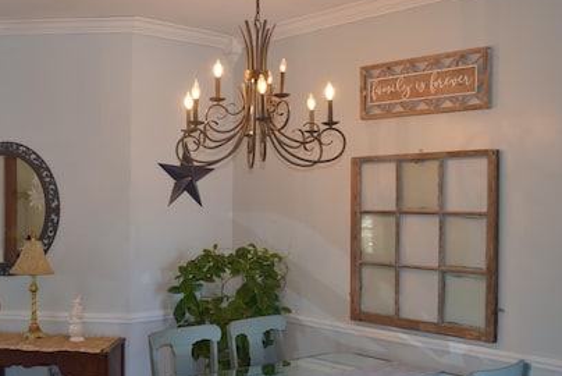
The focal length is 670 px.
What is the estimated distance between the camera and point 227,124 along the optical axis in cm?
438

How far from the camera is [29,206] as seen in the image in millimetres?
3966

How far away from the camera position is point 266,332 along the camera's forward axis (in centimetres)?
375

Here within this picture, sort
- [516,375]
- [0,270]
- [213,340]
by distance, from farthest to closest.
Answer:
[0,270] → [213,340] → [516,375]

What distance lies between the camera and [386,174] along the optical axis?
362 cm

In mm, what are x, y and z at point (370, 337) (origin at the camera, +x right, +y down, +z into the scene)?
(482, 809, 3642)

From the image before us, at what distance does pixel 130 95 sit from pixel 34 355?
161cm

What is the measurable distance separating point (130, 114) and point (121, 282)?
1.01 metres

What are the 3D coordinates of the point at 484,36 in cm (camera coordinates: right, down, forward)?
(95, -71, 327)

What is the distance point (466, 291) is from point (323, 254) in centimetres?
92

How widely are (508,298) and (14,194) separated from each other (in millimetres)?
2831

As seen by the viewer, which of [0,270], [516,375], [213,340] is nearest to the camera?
[516,375]

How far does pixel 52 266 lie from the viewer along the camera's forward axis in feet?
12.9

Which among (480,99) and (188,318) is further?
(188,318)

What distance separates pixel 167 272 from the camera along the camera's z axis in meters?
4.14

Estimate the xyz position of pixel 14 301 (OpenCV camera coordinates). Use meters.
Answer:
(-1.62, 0.69, 3.92)

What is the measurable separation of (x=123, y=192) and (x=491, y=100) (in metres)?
2.11

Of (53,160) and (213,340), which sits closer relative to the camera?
(213,340)

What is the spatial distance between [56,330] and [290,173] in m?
1.72

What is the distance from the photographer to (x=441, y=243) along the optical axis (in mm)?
3362

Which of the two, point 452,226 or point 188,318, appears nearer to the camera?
point 452,226

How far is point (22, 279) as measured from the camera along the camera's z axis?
3.94 metres

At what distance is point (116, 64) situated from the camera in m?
3.98
